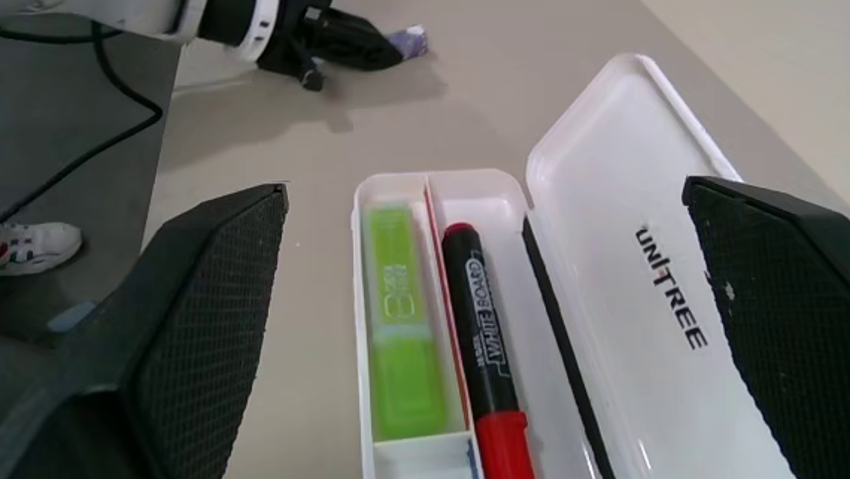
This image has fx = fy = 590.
true distance the thin black strip at x=576, y=381 to the red marker at x=500, y=420:
4.2 cm.
true width of the green marker at x=404, y=360:
2.5 cm.
the red marker at x=500, y=420 depth from viewpoint:
22.1 cm.
sensor-to-green marker at x=404, y=360 distance:
23.8 cm.
